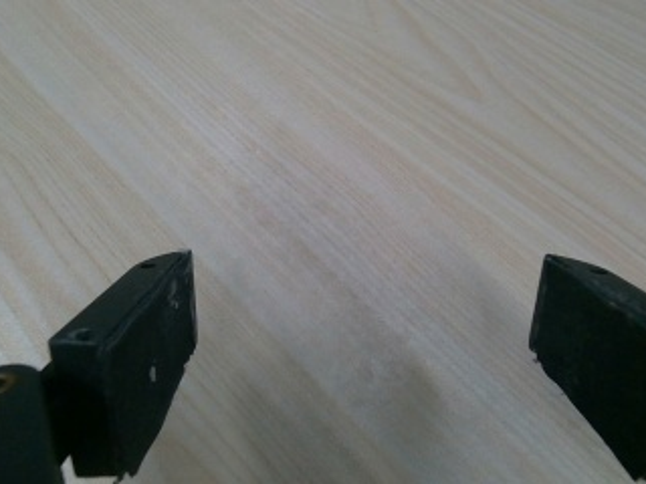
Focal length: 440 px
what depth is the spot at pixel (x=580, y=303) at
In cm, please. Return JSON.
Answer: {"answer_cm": 8.2}
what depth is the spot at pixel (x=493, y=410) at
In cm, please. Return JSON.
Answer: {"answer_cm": 12.5}
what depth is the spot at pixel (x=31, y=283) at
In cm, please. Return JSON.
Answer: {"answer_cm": 12.3}
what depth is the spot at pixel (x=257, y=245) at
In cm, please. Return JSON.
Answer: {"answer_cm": 13.8}
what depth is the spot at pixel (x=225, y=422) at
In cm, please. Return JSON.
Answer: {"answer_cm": 11.4}
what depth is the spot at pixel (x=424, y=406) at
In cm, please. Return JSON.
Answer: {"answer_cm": 12.3}
